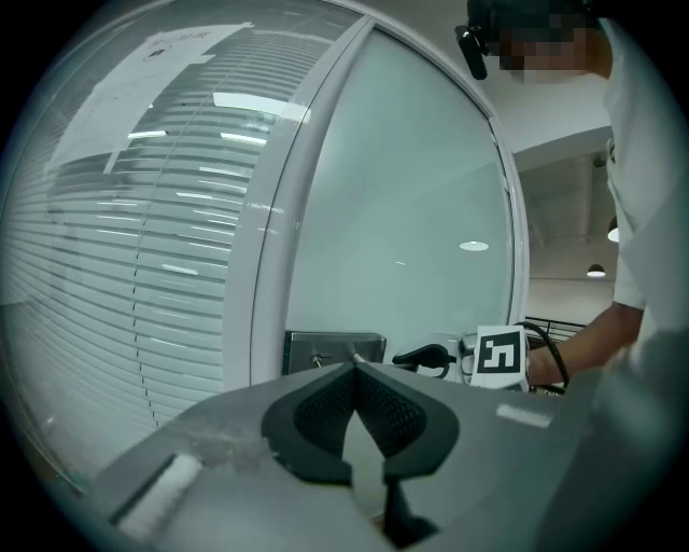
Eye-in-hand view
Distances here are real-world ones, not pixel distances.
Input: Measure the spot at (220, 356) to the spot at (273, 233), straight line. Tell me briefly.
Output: roughly 14.6 cm
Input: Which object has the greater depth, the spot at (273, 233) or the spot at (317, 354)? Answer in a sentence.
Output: The spot at (317, 354) is further away.
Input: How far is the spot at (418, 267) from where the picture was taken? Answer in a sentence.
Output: It's about 31.0 cm away.
